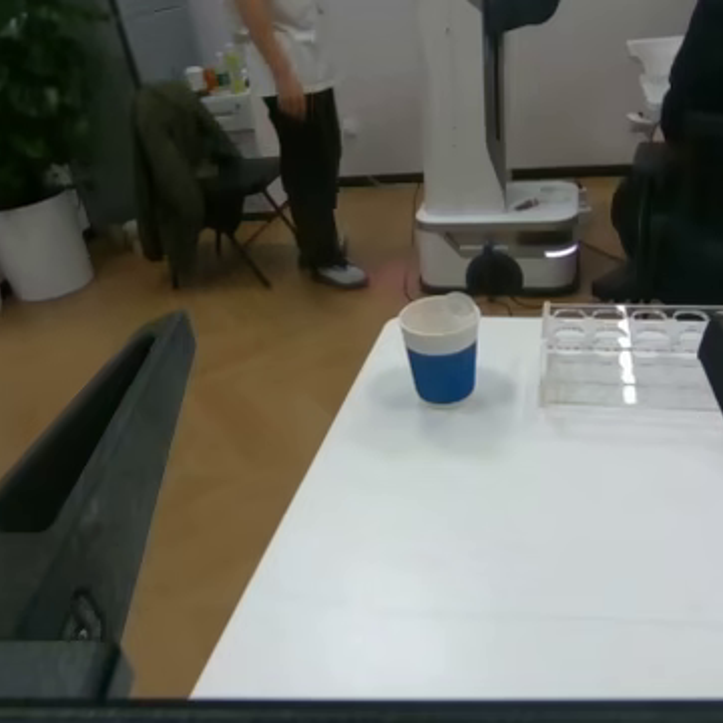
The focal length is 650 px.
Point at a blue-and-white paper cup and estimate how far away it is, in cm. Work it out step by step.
Pixel: (440, 318)
Edges: (436, 298), (454, 403)
Size in the image = √((454 - 436)² + (403 - 298)²) = 107 px
Physical size ≈ 10.5 cm
Depth = focal length · physical size / size in the image = 650 · 10.5 / 107 = 63.8 cm
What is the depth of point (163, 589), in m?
1.393
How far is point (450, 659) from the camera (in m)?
0.418
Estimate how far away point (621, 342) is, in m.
0.701
